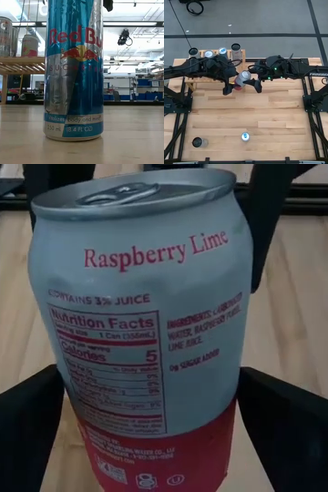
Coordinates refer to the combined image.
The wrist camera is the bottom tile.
Quick one: fingertip distance to the can located at <147, 320>?
(A) 0.08 metres (B) 0.05 metres
Answer:
B
